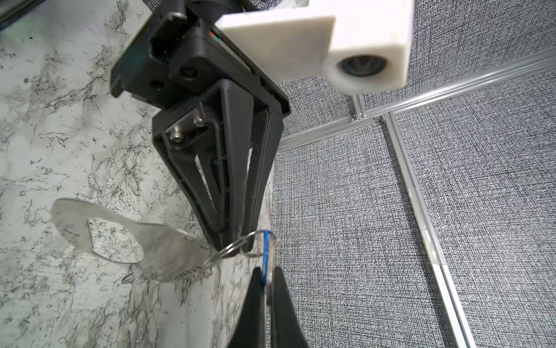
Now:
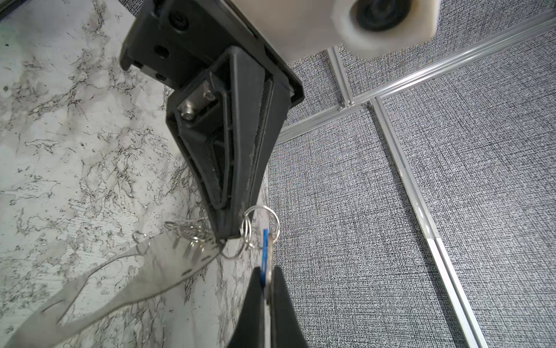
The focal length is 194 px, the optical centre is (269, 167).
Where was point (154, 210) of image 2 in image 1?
[158, 209]
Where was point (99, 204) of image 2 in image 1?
[105, 200]
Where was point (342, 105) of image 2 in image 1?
[354, 117]
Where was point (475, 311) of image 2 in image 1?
[479, 346]
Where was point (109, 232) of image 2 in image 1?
[113, 229]
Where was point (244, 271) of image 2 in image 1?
[242, 277]
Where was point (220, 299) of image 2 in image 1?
[216, 304]
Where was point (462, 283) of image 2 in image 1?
[466, 315]
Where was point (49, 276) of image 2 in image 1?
[51, 269]
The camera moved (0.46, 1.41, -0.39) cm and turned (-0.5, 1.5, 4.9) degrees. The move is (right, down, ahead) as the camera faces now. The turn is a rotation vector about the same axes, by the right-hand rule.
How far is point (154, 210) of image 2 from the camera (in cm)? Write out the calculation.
Match in image 1: (158, 209)
Lens distortion: small
With the camera's turn undone = (158, 209) rotated by (0.5, -1.5, -4.9) degrees = (155, 218)
Disparity in y = 218 - 210 = 8 px, too small to triangulate
Depth ≈ 37.9 cm
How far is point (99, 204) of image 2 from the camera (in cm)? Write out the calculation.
Match in image 1: (105, 200)
Lens distortion: small
With the camera's turn undone = (105, 200) rotated by (0.5, -1.5, -4.9) degrees = (100, 213)
Disparity in y = 213 - 204 = 9 px, too small to triangulate
Depth ≈ 30.8 cm
